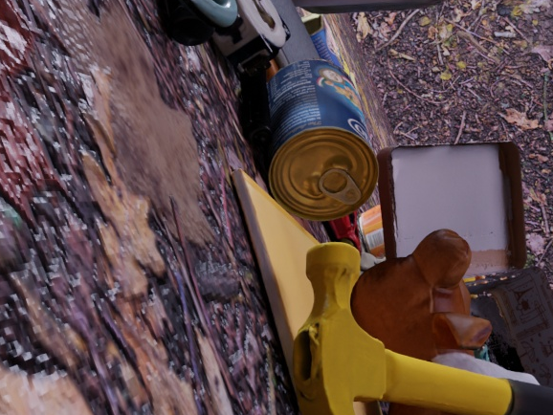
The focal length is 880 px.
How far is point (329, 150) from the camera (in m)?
0.601
